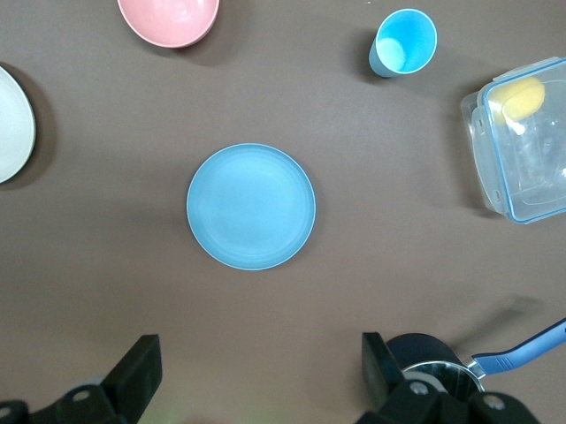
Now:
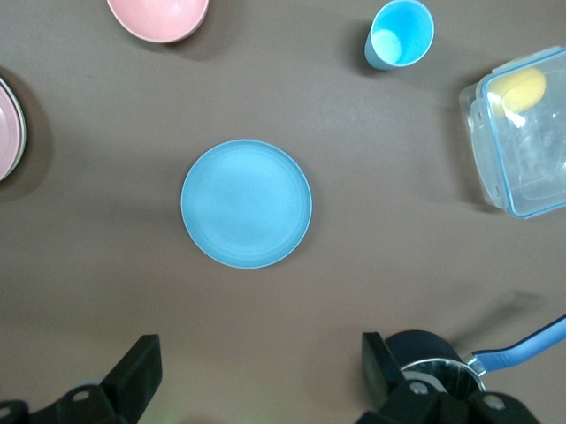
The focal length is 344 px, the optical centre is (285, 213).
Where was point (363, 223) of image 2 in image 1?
[365, 226]
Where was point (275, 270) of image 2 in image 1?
[278, 272]
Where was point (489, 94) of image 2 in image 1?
[490, 102]
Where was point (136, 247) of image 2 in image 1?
[141, 248]
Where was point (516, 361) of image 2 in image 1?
[515, 365]
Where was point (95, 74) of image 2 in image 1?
[104, 77]
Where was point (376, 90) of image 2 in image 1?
[379, 96]
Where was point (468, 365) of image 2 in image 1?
[468, 368]
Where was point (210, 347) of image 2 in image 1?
[213, 348]
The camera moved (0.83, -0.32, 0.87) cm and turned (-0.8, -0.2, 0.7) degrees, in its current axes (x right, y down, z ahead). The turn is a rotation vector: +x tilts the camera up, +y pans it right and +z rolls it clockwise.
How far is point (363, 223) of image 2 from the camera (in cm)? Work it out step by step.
In image 1: (365, 226)
Lens distortion: small
Corrected for the turn = (365, 226) rotated by (0.8, 0.2, -0.7) degrees = (366, 220)
Parallax in x = 366 - 363 = 3 px, too small to triangulate
Depth by eye ≈ 55.4 cm
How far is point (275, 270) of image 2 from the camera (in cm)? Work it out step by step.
In image 1: (278, 272)
Lens distortion: small
Corrected for the turn = (278, 272) rotated by (0.8, 0.2, -0.7) degrees = (280, 267)
Parallax in x = 280 - 275 = 5 px, too small to triangulate
Depth by eye ≈ 56.9 cm
